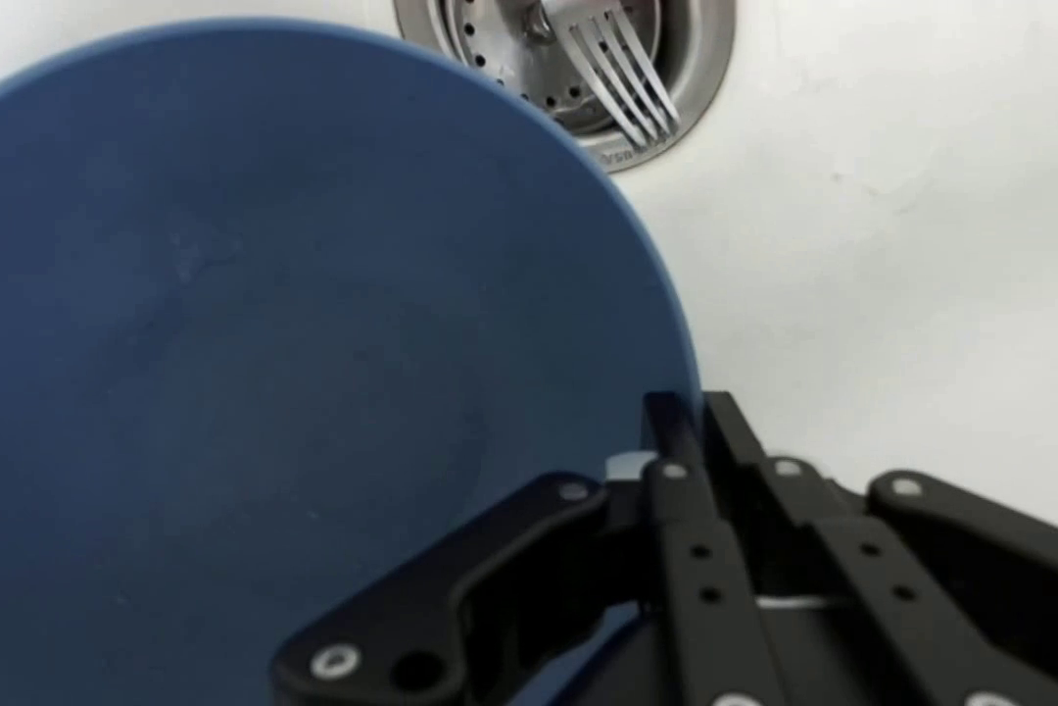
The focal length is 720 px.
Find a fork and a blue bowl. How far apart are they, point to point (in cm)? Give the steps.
Fork: at (601, 55), depth ~ 23.7 cm
Blue bowl: at (306, 315), depth ~ 20.2 cm
Gap in the image plane ~ 12.2 cm
Depth gap = 23.7 - 20.2 = 3.5 cm
Distance = sqrt(gap in the image plane**2 + depth gap**2) = sqrt(12.2**2 + 3.5**2) = 12.7 cm
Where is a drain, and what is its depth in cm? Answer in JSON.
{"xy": [489, 32], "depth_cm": 22.9}
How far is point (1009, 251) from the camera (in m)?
0.262
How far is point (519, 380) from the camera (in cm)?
21.0
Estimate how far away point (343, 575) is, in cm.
21.3
